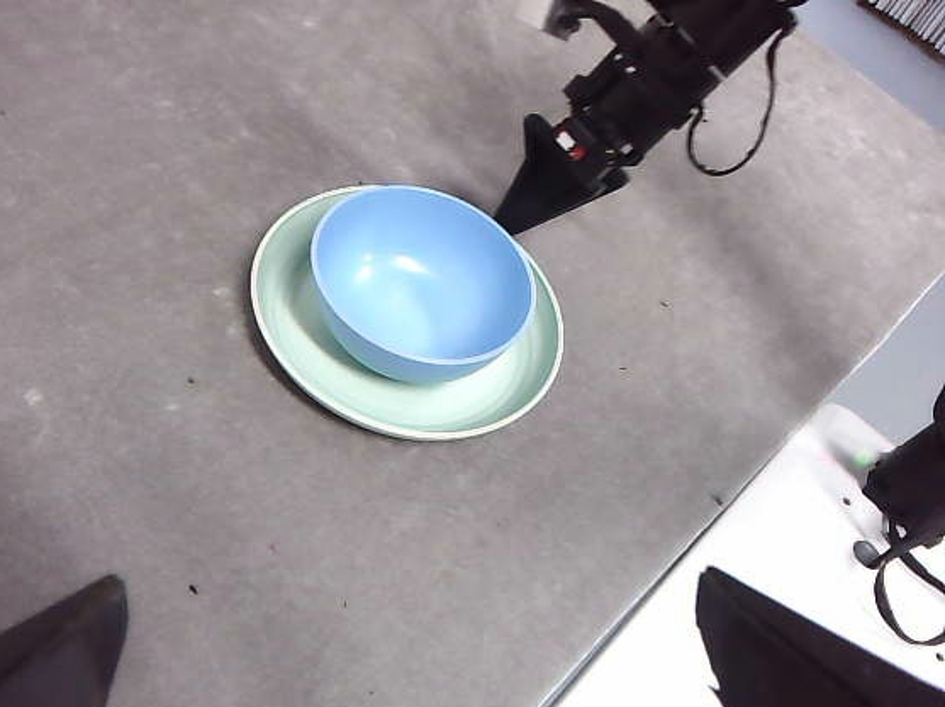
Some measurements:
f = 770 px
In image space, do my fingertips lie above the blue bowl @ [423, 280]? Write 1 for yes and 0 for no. 0.
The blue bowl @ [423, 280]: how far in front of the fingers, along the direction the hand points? Around 409 millimeters.
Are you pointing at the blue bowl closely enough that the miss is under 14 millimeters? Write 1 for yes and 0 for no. 0
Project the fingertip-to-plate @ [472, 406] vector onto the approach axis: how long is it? Around 343 millimeters.
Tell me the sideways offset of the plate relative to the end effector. Right: 35 millimeters.
